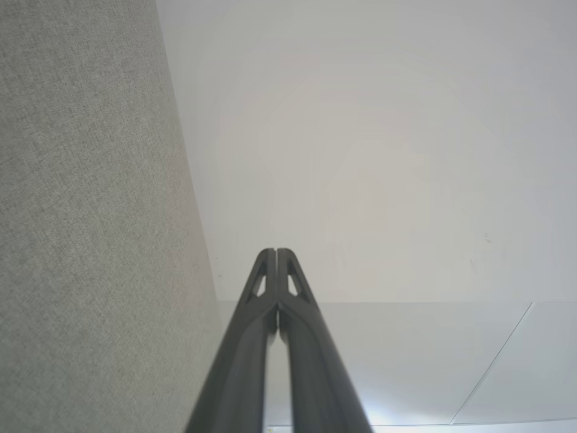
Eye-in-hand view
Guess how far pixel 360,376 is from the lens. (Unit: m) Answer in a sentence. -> The distance between the lens and pixel 360,376 is 0.915 metres.
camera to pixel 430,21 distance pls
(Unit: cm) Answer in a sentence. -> Pixel 430,21 lies at roughly 44.7 centimetres from the camera.
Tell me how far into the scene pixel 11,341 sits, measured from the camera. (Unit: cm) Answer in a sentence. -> From where the picture was taken, pixel 11,341 is about 13.6 centimetres away.
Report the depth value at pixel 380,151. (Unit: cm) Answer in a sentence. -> From the lens, pixel 380,151 is about 55.0 centimetres away.
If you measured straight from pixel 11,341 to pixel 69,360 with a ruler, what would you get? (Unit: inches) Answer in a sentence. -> Going straight from pixel 11,341 to pixel 69,360 covers 1.8 inches.
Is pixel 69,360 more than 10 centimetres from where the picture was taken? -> Yes.
